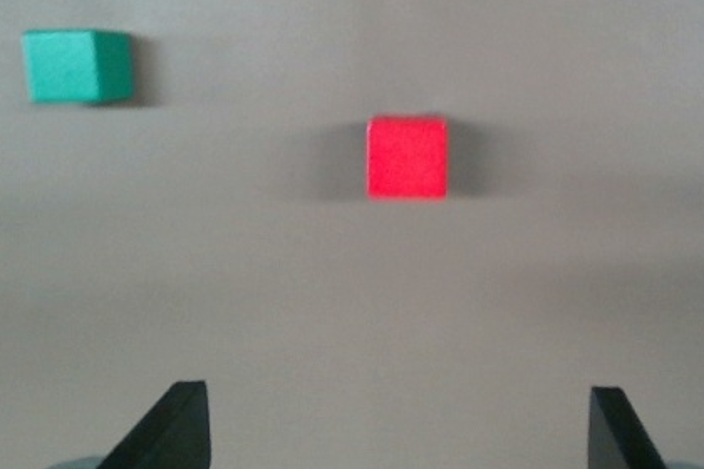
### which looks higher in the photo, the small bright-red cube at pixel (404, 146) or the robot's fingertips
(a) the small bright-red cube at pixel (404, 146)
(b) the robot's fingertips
a

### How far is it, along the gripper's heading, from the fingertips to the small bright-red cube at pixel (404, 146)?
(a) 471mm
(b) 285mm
b

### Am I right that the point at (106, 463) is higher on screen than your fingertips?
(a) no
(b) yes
a

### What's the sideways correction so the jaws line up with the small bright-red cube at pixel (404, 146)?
16mm left.

